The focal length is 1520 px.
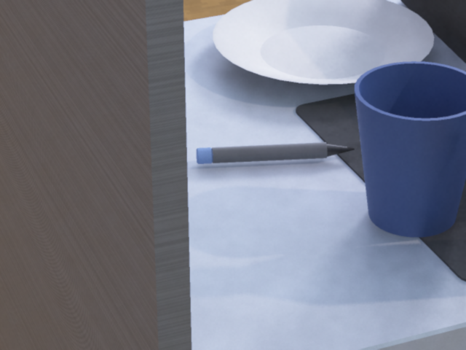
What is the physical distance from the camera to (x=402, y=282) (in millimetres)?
998

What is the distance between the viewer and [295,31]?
4.345 feet

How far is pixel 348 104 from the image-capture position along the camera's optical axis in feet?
3.981

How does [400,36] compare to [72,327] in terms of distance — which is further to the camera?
[400,36]

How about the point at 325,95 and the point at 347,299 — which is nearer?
the point at 347,299

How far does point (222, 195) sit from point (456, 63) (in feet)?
0.955

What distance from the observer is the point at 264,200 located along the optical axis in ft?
3.575

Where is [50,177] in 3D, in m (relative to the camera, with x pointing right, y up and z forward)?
(-0.125, -0.002, 1.040)

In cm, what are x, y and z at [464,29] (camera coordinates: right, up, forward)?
(19.3, 12.1, 126.9)

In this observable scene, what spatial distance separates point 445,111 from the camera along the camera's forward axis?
1060mm

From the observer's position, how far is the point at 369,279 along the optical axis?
1001 mm

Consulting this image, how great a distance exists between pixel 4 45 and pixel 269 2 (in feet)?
1.048

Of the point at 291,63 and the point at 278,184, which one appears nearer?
the point at 278,184

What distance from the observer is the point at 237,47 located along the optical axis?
127.8 cm

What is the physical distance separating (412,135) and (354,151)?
15.9 centimetres

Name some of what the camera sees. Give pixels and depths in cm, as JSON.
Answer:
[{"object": "marker", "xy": [268, 152], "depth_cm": 112.7}, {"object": "plate", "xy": [321, 38], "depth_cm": 131.2}]

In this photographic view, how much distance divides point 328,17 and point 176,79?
57.9 centimetres

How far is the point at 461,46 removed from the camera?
128.0 centimetres
